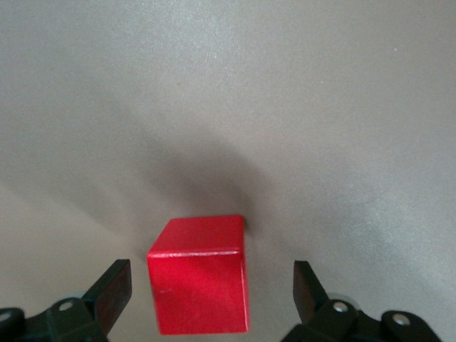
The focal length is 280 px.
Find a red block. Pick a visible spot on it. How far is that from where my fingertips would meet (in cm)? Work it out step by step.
Where the fingertips would meet: at (212, 278), depth: about 16.4 cm
Red block: at (195, 258), depth: about 13.4 cm
Forward = object depth - fingertip depth = 13.4 - 16.4 = -3.0 cm
Right of the fingertips: about -0.6 cm
Down from the fingertips: about -2.1 cm
Total distance = sqrt(forward^2 + right^2 + down^2) = sqrt((-3.0)^2 + (-0.6)^2 + (-2.1)^2) = 3.7 cm
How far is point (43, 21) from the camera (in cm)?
16.3
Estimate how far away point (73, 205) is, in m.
0.187
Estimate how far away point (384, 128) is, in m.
0.166
